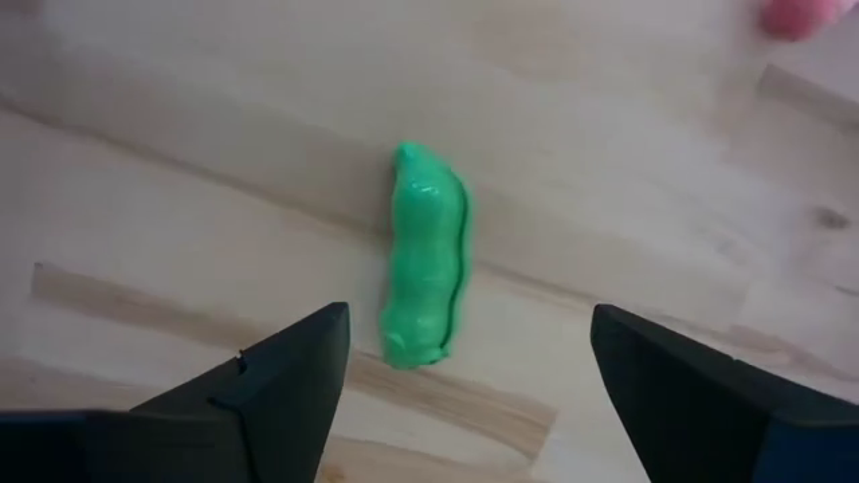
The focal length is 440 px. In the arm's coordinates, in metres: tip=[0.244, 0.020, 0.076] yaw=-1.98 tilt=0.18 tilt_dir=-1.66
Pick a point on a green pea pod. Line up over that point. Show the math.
Green pea pod: at (431, 254)
Spot straight below the gripper: (431, 249)
Gap right in the picture ≈ 0.000 m
Gap up in the picture ≈ -0.002 m
Picture right, in the arm's axes = (cos(yaw), sin(yaw)) = (cos(-1.98), sin(-1.98)) = (-0.398, -0.917)
Picture up, in the arm's axes = (-sin(yaw), cos(yaw)) = (0.917, -0.398)
Move = gap right * picture right + gap up * picture up = 0.000 * (-0.398, -0.917) + (-0.002) * (0.917, -0.398) = (-0.002, 0.001) m
Target = tip + move = (0.244, 0.020) + (-0.002, 0.001) = (0.242, 0.021) m
Distance to move = sqrt((-0.002)^2 + 0.001^2) = 0.002 m
Lined up before the move (within 0.02 m)? 0.002 < 0.02, so yes
